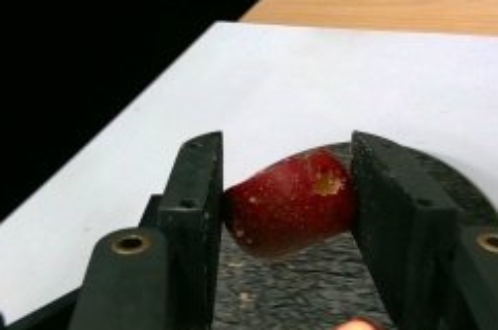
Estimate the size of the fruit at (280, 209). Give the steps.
Physical size ≈ 2.8 cm
Edge pixels: (231, 232), (350, 179)
Size in the image = √((350 - 231)² + (232 - 179)²) = 130 px
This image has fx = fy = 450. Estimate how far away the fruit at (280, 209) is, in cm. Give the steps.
Depth = focal length × physical size / size in the image = 450 × 2.8 / 130 = 9.7 cm
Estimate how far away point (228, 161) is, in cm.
40.6
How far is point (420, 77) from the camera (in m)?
0.353
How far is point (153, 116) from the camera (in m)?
0.542
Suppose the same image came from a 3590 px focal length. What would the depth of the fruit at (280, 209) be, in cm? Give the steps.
Depth = focal length × physical size / size in the image = 3590 × 2.8 / 130 = 77.3 cm
